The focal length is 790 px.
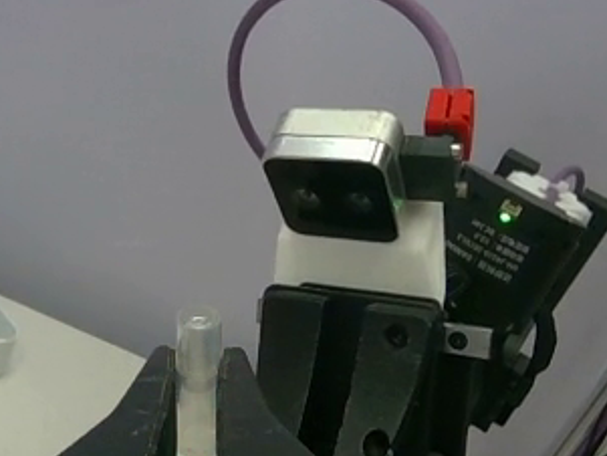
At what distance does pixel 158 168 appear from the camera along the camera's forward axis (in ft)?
2.540

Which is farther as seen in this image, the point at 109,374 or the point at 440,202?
the point at 109,374

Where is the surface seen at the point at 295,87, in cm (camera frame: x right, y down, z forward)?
(-0.9, -12.7, 73.1)

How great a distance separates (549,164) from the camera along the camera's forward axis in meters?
0.732

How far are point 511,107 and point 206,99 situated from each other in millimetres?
276

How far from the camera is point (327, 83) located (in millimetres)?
726

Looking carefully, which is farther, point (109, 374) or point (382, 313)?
point (109, 374)

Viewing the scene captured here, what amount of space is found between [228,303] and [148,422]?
0.717 meters

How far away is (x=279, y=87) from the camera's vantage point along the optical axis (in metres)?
0.732

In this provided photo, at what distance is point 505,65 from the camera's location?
0.706m

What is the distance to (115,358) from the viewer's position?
2.550 feet

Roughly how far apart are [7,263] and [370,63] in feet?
1.435

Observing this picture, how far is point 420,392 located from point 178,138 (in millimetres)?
562

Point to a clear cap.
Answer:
(198, 337)

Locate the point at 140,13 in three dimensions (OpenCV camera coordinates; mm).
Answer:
(-151, -197, 724)

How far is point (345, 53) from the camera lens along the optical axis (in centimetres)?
71.5

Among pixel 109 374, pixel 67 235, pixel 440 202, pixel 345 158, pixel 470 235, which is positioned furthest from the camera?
pixel 67 235

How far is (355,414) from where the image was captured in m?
0.235
